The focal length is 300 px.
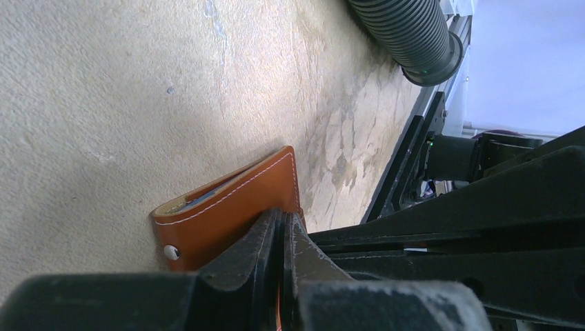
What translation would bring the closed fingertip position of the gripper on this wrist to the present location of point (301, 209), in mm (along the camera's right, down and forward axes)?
(11, 3, 42)

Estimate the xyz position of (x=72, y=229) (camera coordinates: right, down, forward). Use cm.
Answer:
(-7.0, 1.9, 9.2)

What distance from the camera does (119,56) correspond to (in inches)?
3.65

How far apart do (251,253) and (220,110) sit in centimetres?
6.7

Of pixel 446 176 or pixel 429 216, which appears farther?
pixel 446 176

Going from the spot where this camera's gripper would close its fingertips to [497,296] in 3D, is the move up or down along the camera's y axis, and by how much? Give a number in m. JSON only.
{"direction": "down", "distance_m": 0.018}

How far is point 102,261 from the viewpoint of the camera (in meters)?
0.101

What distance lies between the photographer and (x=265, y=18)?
0.139m

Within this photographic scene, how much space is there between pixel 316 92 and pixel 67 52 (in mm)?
130

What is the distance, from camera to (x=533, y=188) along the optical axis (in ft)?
0.314

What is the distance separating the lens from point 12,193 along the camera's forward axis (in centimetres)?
7.9

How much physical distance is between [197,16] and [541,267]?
5.68 inches

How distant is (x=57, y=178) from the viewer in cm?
8.6

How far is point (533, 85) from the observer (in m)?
0.556

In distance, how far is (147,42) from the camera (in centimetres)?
9.8

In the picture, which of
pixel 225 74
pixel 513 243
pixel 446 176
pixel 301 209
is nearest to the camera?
pixel 513 243

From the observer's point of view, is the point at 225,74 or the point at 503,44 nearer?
the point at 225,74

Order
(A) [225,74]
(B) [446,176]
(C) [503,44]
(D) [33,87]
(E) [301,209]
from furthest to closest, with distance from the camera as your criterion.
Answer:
(C) [503,44] > (B) [446,176] > (E) [301,209] > (A) [225,74] > (D) [33,87]

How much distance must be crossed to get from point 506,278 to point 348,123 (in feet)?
0.514

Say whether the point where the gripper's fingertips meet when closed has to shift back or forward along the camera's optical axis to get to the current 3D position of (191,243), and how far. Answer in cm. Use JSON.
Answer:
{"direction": "back", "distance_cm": 3.3}

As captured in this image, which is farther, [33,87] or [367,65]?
[367,65]

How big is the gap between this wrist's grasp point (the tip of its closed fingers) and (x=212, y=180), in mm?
38

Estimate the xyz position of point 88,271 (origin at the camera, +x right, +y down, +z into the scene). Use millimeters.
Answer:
(-70, 35, 98)

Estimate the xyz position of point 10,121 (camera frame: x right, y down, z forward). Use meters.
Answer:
(-0.074, -0.012, 0.075)

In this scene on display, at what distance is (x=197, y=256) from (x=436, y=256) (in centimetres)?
9.4

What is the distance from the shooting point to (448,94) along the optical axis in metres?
0.483

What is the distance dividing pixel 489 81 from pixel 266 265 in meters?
0.678
